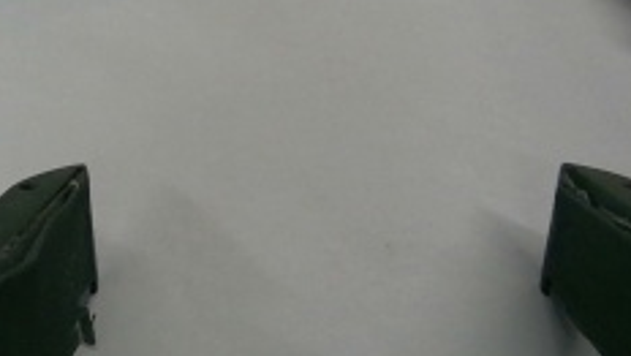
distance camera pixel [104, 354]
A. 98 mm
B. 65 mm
A
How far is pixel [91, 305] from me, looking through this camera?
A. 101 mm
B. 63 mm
A
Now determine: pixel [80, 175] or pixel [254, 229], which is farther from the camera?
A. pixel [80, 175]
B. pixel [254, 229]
B
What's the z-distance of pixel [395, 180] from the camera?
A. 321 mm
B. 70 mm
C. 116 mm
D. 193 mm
C
